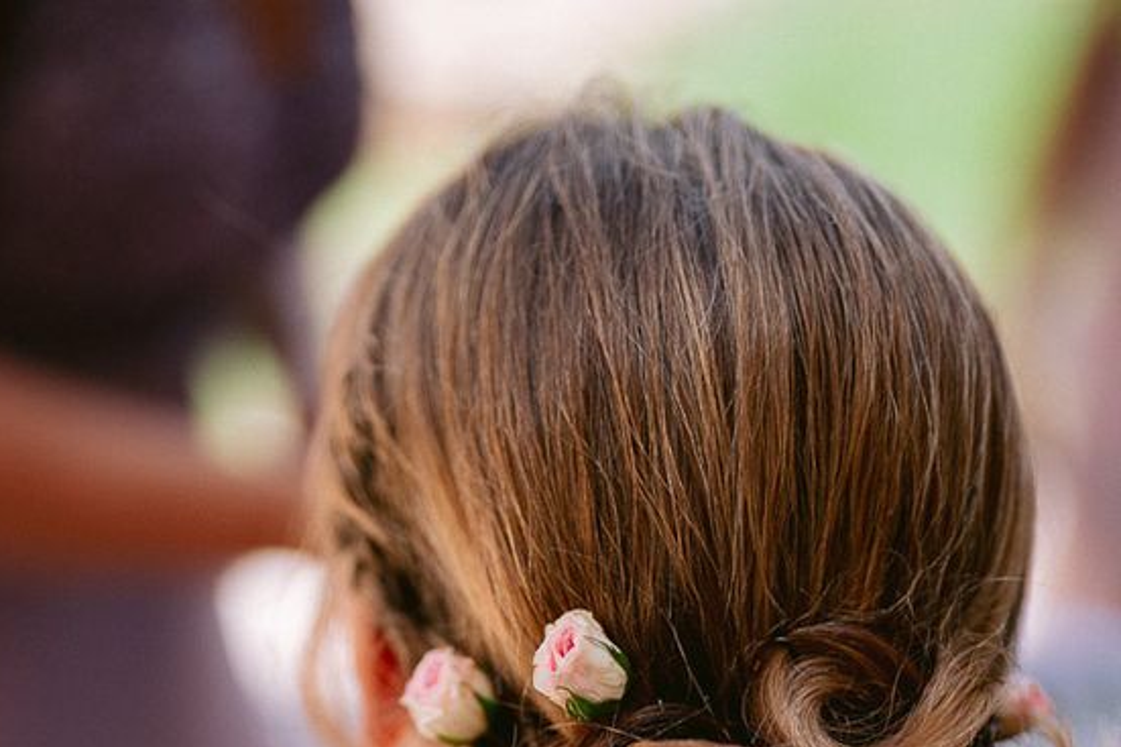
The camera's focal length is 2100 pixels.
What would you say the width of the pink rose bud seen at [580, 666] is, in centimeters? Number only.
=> 2.2
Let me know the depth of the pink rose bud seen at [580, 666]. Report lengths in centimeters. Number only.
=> 48.8
